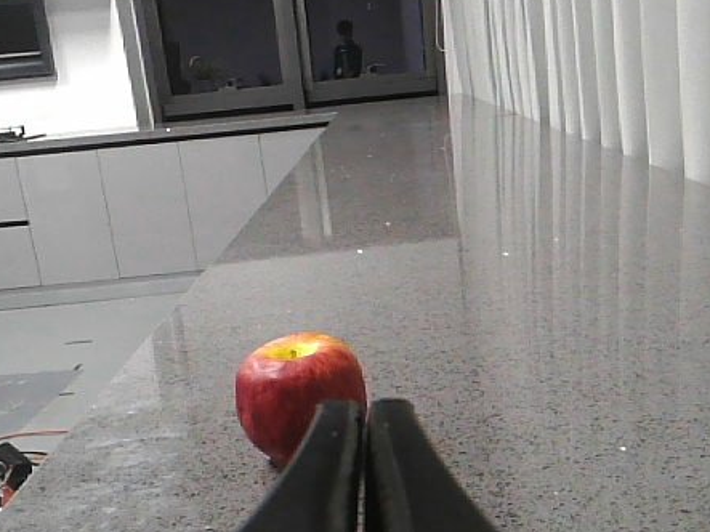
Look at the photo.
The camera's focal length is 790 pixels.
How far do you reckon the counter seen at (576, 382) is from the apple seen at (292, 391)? 198 mm
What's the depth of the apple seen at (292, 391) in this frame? 405 mm
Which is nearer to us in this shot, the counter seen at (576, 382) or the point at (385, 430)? the point at (385, 430)
